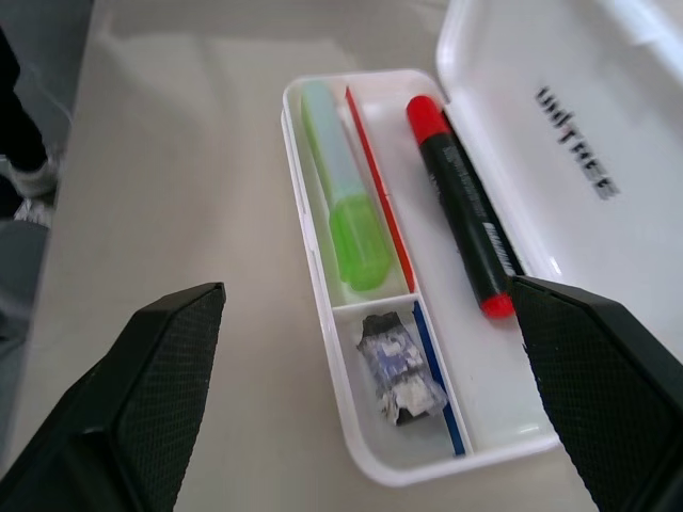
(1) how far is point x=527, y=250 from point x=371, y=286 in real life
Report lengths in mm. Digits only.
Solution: 69
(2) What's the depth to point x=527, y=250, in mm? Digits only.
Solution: 180
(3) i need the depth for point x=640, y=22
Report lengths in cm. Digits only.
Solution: 11.7
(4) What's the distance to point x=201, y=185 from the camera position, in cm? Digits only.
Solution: 21.4
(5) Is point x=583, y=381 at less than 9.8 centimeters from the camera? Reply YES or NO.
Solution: YES
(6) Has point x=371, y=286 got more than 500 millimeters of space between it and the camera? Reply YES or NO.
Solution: NO
